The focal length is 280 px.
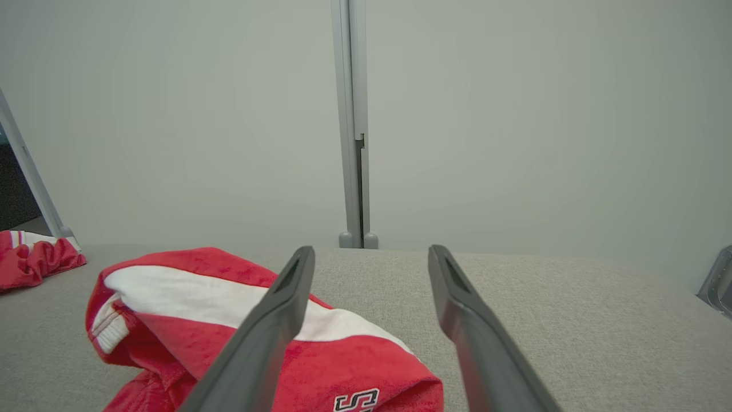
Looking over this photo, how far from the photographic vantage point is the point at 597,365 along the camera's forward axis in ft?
0.772

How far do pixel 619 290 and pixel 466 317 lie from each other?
0.390m

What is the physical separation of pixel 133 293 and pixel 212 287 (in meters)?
0.041

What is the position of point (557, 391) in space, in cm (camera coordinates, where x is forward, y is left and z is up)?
(21.3, -14.9, -12.6)

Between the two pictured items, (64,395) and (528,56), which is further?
(528,56)

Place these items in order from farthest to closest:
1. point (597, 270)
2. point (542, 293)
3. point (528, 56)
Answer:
1. point (528, 56)
2. point (597, 270)
3. point (542, 293)

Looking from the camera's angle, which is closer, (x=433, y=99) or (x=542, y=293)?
(x=542, y=293)

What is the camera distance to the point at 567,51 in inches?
21.85

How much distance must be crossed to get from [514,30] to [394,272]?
1.832 feet

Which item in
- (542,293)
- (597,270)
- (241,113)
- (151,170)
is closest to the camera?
(542,293)

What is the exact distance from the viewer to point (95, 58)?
0.669 metres

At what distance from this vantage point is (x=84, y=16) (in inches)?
24.88

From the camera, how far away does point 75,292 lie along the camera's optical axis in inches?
13.47

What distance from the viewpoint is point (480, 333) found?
70 mm

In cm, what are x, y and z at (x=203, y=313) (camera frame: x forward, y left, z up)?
(16.9, 9.8, -5.1)

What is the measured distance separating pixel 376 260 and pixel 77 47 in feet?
3.057

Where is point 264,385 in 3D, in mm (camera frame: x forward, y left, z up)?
(63, 23, -35)

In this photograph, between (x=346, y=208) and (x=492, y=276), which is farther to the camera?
(x=346, y=208)

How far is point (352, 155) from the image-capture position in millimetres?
697

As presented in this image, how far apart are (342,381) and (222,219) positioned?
76.4cm

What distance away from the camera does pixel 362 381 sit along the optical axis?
168 mm

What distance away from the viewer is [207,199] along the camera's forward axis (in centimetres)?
79.0

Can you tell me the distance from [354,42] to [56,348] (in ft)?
2.227
